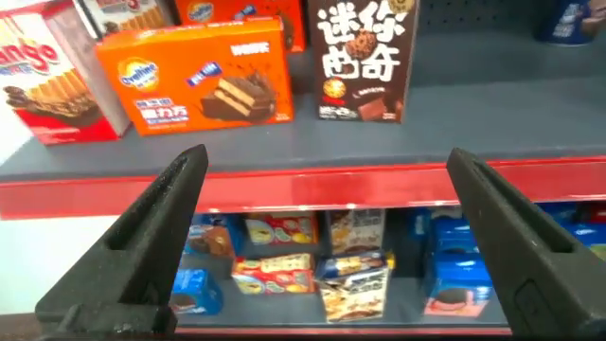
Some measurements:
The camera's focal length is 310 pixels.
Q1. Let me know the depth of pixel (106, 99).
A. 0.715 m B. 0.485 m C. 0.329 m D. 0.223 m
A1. C.

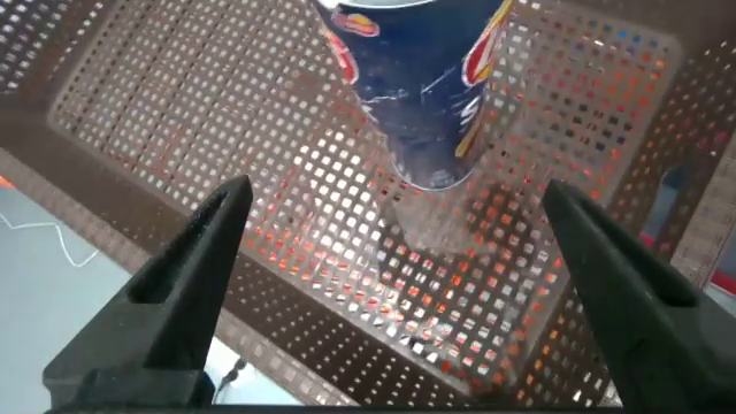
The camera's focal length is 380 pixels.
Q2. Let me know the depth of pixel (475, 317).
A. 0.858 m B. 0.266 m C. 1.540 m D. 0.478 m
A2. B.

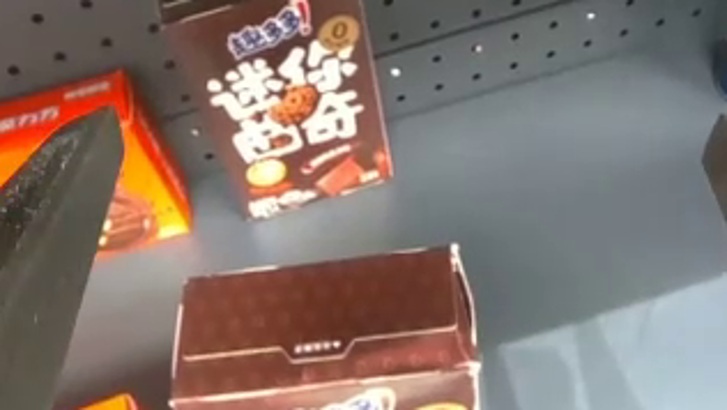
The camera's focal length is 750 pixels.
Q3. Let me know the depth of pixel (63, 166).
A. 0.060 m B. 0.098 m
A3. B.

